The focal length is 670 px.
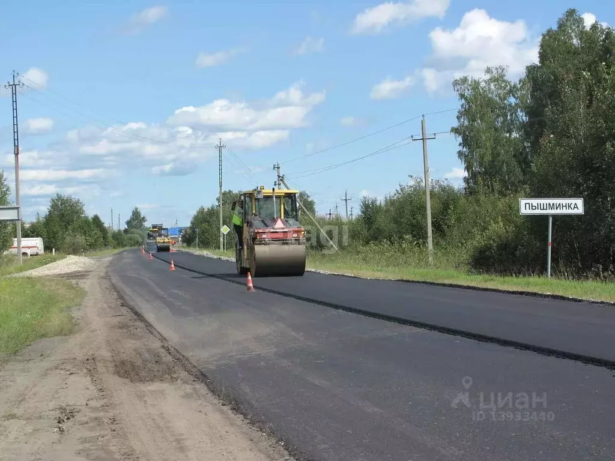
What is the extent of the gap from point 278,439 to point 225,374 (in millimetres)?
2907

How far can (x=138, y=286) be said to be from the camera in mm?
24828

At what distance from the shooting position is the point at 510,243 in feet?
89.6

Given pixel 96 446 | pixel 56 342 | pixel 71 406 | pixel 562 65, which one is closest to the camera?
pixel 96 446

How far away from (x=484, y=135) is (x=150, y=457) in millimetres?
53098

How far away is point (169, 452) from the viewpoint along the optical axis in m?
5.34

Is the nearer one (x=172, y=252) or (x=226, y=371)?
(x=226, y=371)

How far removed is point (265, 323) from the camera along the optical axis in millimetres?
12633

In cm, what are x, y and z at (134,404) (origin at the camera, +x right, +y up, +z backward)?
(-183, -184, -703)

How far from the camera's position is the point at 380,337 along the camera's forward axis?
33.9ft

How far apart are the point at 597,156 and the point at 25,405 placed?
20.1 meters

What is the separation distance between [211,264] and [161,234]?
40638 millimetres

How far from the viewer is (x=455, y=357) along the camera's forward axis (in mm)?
8461

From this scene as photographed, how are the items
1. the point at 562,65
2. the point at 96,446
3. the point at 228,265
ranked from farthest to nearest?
the point at 562,65 → the point at 228,265 → the point at 96,446

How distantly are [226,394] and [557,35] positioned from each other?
157 feet

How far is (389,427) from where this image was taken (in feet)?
18.6

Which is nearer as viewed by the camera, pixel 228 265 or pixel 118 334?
pixel 118 334

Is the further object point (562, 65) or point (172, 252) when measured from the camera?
point (172, 252)

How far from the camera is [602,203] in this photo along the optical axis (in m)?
22.0

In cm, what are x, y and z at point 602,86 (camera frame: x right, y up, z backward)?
(1039, 509, -2348)

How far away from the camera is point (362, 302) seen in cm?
1502

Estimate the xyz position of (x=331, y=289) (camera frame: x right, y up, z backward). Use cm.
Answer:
(68, -167, -1905)

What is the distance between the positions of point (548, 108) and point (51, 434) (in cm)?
4043
